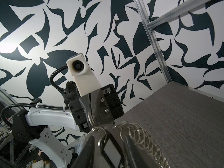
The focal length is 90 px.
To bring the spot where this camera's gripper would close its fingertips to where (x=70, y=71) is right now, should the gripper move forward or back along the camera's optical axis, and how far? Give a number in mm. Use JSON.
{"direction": "forward", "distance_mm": 77}

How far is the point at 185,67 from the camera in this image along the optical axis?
1.845ft

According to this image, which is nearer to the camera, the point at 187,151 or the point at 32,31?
the point at 187,151

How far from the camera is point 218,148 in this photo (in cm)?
31.8

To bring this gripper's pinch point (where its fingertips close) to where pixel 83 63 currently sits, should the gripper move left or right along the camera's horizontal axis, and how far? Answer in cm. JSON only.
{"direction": "left", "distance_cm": 5.1}

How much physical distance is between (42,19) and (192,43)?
799 mm

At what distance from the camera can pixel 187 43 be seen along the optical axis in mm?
466

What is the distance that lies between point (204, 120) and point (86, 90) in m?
0.50

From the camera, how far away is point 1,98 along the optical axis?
0.59 m

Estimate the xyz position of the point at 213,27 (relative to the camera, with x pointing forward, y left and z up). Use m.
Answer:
(0.349, -0.364, 0.189)

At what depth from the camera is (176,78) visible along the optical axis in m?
0.68

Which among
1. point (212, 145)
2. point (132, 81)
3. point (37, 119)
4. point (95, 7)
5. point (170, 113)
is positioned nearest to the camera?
point (37, 119)

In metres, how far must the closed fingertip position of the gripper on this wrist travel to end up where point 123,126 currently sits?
0.02

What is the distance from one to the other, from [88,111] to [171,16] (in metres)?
0.55

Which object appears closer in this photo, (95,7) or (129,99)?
(95,7)

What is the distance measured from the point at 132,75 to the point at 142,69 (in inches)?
3.15

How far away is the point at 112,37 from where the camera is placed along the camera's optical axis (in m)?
0.62

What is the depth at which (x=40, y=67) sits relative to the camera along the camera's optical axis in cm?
60.0

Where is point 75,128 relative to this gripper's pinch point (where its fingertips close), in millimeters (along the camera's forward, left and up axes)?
(209, 114, -85)

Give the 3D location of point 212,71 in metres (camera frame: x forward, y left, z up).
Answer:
(0.434, -0.453, 0.051)

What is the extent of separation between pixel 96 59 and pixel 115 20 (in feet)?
0.85

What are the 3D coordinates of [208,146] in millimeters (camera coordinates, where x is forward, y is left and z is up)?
(334, -337, -205)

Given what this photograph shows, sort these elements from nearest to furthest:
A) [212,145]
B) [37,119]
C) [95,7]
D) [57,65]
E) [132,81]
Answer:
[37,119], [212,145], [95,7], [57,65], [132,81]

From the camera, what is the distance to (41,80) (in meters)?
0.62

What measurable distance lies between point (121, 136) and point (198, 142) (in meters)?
0.43

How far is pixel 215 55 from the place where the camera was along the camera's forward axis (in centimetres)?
39.2

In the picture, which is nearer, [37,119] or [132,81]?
[37,119]
